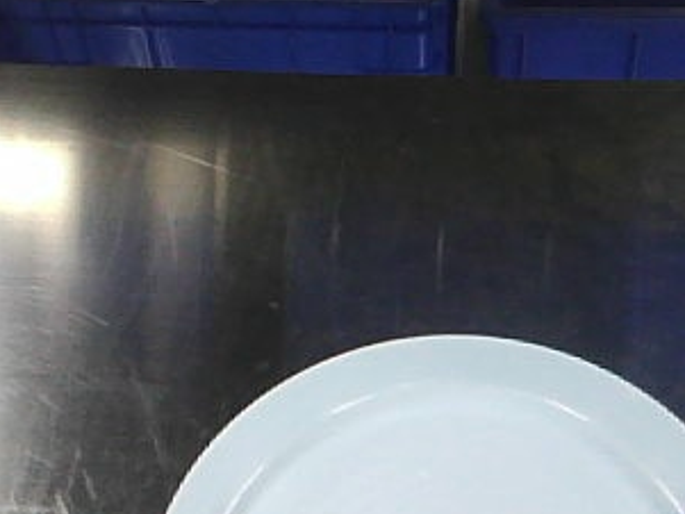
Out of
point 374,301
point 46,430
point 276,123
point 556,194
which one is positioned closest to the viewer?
point 46,430

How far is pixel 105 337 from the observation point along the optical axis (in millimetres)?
427

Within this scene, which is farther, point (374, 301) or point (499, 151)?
point (499, 151)

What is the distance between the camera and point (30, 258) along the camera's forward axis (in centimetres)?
45.9

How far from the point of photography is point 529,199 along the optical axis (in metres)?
0.47

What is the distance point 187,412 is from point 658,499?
0.538ft

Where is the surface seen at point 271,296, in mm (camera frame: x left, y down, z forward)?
(28, 16, 437)

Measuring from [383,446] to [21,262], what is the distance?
0.17 metres

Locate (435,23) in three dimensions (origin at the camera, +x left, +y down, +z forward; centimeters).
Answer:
(-7.9, -19.9, 96.8)

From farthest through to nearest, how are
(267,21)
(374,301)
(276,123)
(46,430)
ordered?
(267,21) → (276,123) → (374,301) → (46,430)

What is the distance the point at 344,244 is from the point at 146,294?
80 mm

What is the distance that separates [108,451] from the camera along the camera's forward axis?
1.283 ft

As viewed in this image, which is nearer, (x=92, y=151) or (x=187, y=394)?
(x=187, y=394)

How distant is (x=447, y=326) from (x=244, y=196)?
0.364 ft

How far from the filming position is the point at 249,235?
462 mm

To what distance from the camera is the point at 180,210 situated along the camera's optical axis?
0.47 meters

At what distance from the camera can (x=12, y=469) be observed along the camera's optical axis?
0.39 m

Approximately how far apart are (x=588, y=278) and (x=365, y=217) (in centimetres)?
9.5

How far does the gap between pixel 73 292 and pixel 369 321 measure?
0.382ft

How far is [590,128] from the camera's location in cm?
49.7

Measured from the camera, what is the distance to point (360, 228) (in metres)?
0.46

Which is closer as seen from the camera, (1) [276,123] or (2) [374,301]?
(2) [374,301]

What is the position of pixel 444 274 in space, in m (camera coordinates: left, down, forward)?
(-0.040, 0.007, 0.441)
